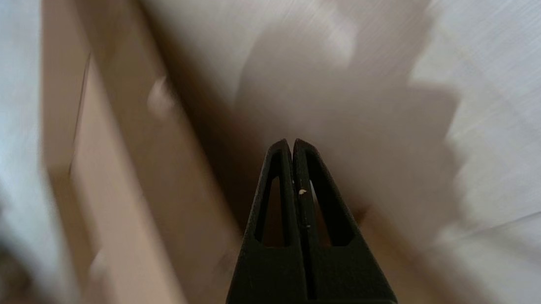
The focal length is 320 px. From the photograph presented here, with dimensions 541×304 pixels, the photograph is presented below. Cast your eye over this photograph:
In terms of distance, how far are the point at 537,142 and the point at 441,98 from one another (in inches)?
1.99

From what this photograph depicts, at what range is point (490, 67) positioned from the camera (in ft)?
0.52

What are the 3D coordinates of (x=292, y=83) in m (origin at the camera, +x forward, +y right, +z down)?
(0.220, 0.015, -0.047)

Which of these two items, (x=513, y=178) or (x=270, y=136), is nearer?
(x=513, y=178)

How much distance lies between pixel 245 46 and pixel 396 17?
0.342ft

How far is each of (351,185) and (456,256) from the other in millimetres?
83

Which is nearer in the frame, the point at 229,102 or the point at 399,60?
the point at 399,60

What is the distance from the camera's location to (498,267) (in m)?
0.20

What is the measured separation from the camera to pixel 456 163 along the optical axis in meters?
0.19

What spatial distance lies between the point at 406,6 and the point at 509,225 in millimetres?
139

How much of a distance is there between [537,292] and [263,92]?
22.0 cm

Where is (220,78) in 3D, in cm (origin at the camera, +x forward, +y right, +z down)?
(25.5, -4.1, -5.9)

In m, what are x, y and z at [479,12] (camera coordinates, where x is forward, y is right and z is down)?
(0.148, 0.096, -0.064)

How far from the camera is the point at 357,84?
0.637ft

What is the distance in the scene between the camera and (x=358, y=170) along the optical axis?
223 millimetres

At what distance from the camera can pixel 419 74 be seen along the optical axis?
0.17m

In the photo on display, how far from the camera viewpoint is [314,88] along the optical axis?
0.695 ft

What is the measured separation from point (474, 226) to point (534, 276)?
4.5 centimetres

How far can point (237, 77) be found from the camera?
0.24 meters

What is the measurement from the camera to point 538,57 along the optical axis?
5.77 inches

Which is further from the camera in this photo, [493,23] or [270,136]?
[270,136]
